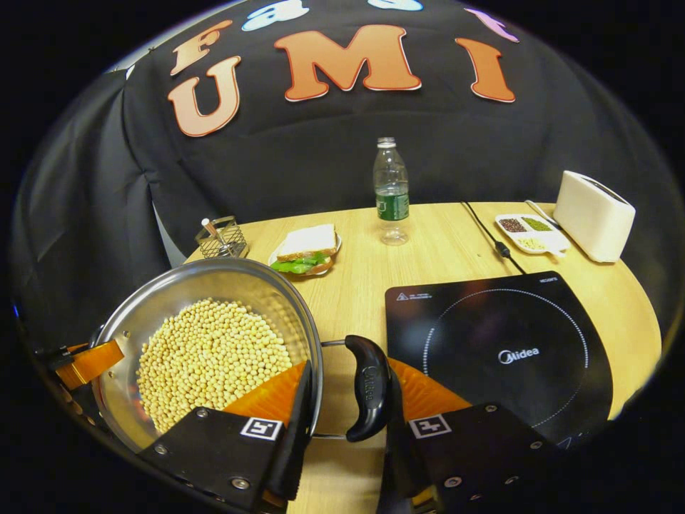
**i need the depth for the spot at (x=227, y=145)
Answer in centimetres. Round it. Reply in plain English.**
It's about 55cm away.

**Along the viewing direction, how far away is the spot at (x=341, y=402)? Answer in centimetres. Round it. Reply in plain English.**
It's 20cm away.

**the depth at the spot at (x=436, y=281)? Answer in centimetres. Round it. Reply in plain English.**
Maybe 33cm.

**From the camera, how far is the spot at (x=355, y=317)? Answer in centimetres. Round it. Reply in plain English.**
I'd say 31cm.

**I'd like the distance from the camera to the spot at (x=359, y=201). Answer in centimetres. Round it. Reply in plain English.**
Somewhere near 64cm.

